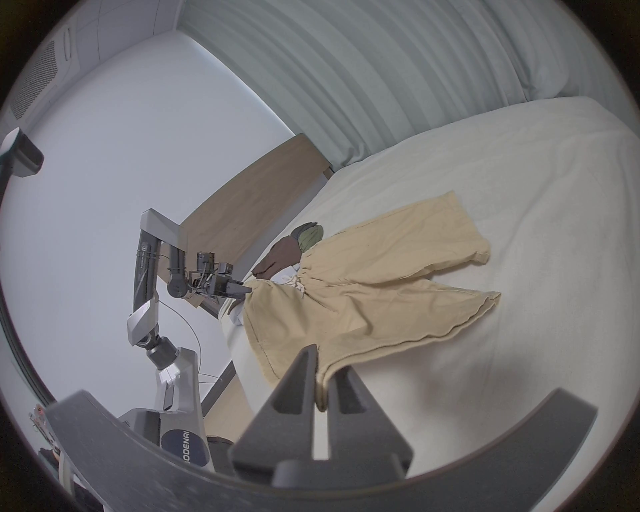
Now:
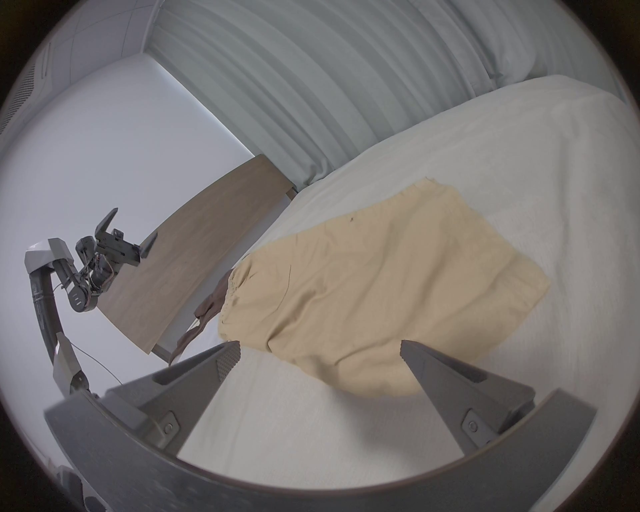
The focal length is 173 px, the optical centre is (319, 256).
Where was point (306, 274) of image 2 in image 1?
[364, 242]
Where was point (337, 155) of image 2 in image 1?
[375, 140]
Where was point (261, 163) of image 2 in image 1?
[301, 142]
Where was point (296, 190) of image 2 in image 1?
[333, 170]
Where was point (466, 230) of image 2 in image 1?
[460, 228]
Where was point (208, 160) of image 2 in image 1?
[252, 137]
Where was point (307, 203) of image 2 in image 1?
[348, 185]
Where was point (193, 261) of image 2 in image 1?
[242, 229]
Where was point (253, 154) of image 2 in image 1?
[294, 133]
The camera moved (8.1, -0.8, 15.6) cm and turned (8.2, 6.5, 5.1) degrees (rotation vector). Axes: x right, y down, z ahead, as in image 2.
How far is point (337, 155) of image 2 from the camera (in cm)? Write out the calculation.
Match in image 1: (375, 140)
Lens distortion: too large to triangulate
Depth by eye ~ 108.6 cm
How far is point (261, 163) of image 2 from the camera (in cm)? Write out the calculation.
Match in image 1: (301, 142)
Lens distortion: too large to triangulate
Depth by eye ~ 123.1 cm
